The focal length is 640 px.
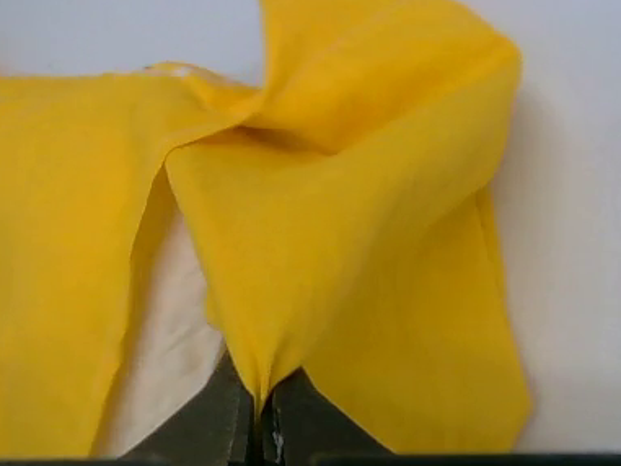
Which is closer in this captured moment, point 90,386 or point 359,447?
point 359,447

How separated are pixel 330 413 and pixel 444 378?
0.453 ft

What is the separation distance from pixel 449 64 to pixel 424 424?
0.134 m

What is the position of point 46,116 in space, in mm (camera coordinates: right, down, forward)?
(-152, -67, 361)

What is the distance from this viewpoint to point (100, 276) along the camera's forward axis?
0.313m

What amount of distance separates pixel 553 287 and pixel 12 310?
269mm

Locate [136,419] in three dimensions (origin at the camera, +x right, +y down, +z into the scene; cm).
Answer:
(-8.1, 8.7, 29.1)

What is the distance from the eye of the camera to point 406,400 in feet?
0.705

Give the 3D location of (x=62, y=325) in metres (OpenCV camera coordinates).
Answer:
(-0.127, 0.047, 0.318)

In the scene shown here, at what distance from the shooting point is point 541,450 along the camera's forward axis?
0.224 meters

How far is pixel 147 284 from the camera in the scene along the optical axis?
307mm

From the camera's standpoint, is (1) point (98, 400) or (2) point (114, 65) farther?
(2) point (114, 65)

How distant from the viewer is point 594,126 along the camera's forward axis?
24.7 cm

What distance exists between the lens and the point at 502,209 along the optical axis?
258 mm

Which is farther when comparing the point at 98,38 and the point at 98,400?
the point at 98,38

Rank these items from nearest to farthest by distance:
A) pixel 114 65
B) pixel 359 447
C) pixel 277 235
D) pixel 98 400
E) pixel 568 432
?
1. pixel 359 447
2. pixel 277 235
3. pixel 568 432
4. pixel 98 400
5. pixel 114 65

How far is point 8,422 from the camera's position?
316 mm

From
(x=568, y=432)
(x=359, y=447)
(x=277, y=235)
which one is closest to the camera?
(x=359, y=447)

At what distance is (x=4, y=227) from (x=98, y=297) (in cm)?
8.8

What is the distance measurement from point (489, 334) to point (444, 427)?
4.0 centimetres

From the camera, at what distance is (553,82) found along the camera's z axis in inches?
10.30

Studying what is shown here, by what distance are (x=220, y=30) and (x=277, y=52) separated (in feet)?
0.468

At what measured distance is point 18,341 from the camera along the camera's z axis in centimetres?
32.7
